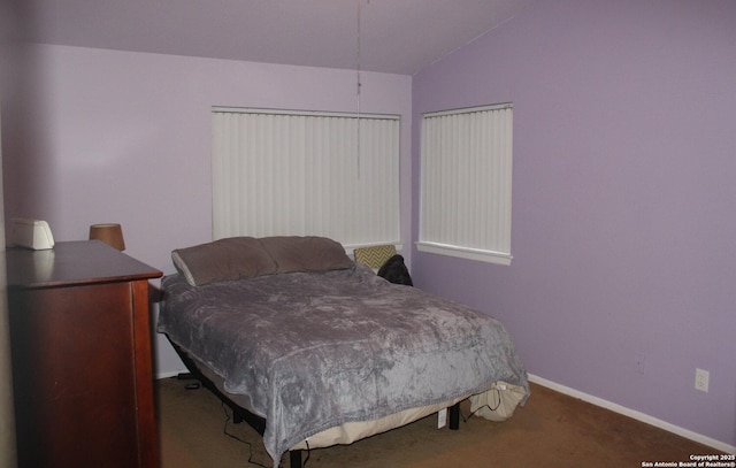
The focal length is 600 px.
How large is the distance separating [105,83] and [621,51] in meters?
3.24

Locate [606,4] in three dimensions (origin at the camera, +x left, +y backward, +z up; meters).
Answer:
(-1.42, -3.60, 1.37)

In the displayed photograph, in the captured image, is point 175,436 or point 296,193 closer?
point 175,436

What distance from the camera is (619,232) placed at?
11.9ft

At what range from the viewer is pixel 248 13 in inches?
150

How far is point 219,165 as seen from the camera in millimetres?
4477

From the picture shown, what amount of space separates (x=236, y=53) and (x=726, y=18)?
9.98 feet

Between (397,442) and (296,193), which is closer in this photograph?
(397,442)

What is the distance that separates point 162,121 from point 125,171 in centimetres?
43

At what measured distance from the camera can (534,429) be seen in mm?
3396

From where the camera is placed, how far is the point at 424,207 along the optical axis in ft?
17.4

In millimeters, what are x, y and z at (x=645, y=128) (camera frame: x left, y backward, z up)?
(-1580, -3436, 602)

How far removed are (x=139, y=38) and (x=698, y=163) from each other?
340 cm

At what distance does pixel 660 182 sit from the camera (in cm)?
338

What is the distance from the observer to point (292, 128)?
4.78 m

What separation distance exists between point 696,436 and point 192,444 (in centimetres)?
270

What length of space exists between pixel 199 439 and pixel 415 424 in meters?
1.20

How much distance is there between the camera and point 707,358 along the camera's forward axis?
10.5 feet

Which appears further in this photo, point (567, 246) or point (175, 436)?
point (567, 246)

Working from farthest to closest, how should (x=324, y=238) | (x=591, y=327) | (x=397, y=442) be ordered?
(x=324, y=238), (x=591, y=327), (x=397, y=442)

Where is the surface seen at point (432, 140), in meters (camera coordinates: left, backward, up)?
(-0.55, -5.14, 0.79)

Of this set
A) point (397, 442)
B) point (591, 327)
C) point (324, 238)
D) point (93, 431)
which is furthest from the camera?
point (324, 238)

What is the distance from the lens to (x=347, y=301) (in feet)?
11.7
